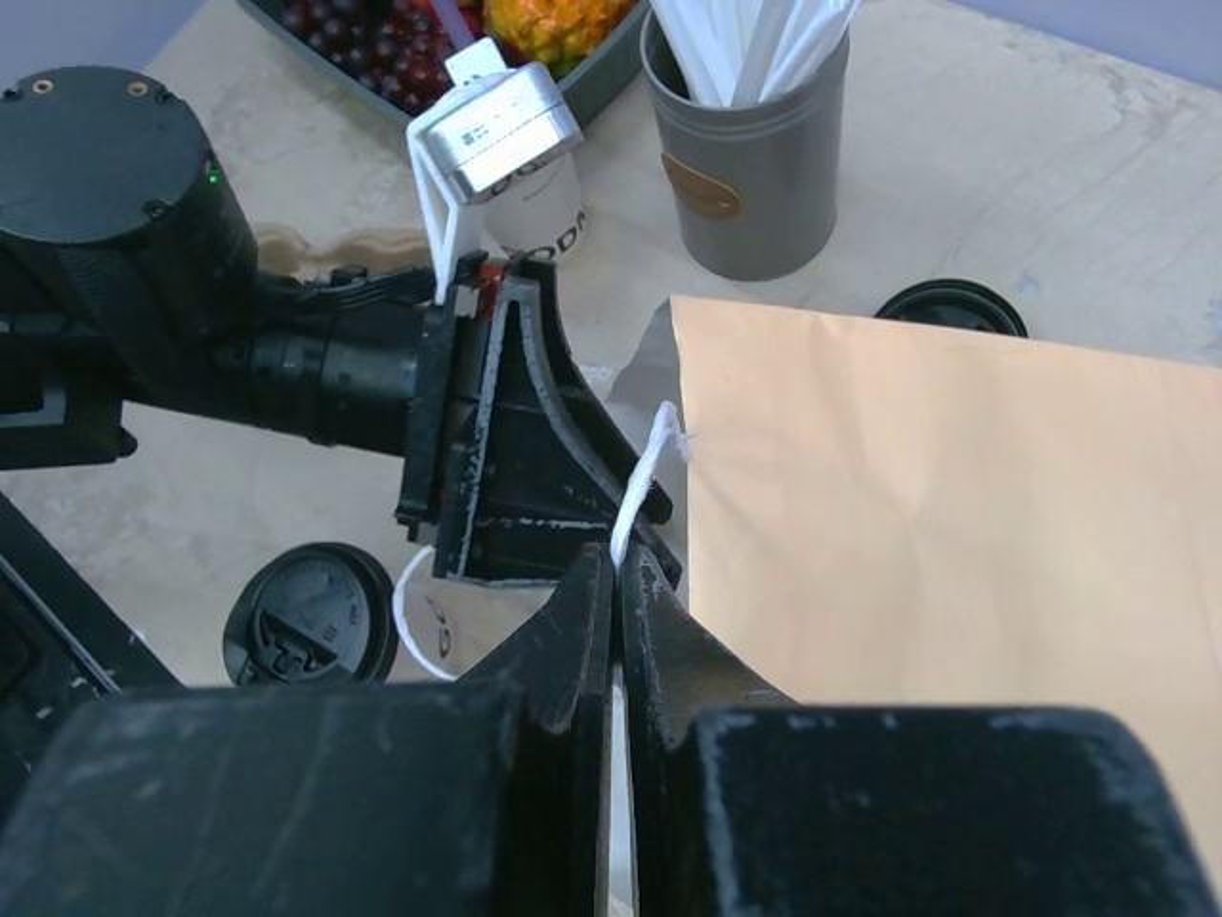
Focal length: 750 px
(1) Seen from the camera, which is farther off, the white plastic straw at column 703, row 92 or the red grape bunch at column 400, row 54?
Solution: red grape bunch
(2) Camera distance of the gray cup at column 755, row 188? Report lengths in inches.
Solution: 16.2
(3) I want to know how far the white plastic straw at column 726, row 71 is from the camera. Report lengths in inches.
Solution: 15.9
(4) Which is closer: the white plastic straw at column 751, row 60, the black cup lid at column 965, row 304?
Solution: white plastic straw
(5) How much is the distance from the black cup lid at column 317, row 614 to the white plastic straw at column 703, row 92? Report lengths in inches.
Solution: 13.3
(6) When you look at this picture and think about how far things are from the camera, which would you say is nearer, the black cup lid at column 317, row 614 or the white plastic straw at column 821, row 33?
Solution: white plastic straw
